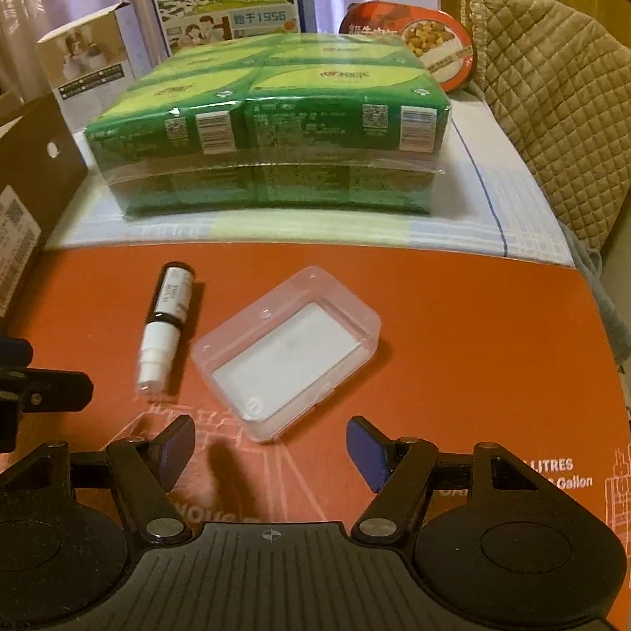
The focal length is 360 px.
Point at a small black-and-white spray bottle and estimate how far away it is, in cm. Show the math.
Position in the image: (166, 323)
Edge pixels: (144, 325), (182, 335)
Size in pixels = √((182 − 144)² + (335 − 325)²) = 39 px
Actual size ≈ 2.3 cm
Distance = focal length × actual size / size in pixels = 360 × 2.3 / 39 = 21.2 cm
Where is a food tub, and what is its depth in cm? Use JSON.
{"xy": [432, 43], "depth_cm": 33.1}
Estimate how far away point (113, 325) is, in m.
0.236
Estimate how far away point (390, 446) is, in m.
0.098
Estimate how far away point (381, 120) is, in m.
0.192
